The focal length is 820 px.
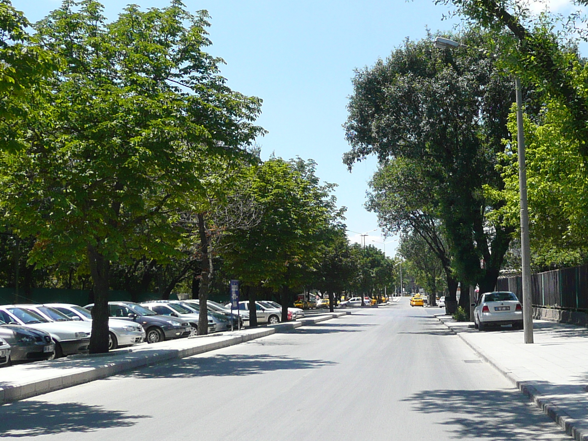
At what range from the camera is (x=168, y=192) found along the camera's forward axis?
22.1 metres

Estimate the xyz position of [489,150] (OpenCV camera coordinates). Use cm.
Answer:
(870, -308, 3560)

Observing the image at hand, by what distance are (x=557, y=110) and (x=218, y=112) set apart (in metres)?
13.1

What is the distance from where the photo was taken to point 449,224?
3783 cm

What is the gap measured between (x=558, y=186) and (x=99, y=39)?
12.5m

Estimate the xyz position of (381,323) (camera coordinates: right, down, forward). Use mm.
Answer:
(5039, 5885, 47283)

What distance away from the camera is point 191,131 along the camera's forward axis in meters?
20.2

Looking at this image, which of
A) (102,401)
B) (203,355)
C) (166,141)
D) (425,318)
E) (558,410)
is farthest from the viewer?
(425,318)

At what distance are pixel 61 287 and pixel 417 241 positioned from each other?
27.9m

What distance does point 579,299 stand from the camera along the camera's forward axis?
32.9m

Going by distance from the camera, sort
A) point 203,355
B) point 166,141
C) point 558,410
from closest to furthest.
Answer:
1. point 558,410
2. point 166,141
3. point 203,355

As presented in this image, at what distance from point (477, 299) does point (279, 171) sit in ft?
45.1

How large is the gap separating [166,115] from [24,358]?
23.8 ft

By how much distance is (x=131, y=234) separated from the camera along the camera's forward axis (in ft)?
70.8

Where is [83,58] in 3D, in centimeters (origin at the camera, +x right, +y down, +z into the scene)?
(-538, -422, 2169)

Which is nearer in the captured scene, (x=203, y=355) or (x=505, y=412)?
(x=505, y=412)

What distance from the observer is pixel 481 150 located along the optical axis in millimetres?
36281

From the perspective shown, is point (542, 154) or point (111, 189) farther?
point (542, 154)

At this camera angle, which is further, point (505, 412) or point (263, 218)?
point (263, 218)

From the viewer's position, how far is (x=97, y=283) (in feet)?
74.5

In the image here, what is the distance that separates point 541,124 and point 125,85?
14.0 metres

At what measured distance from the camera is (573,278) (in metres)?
34.1

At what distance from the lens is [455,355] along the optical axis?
2203 cm
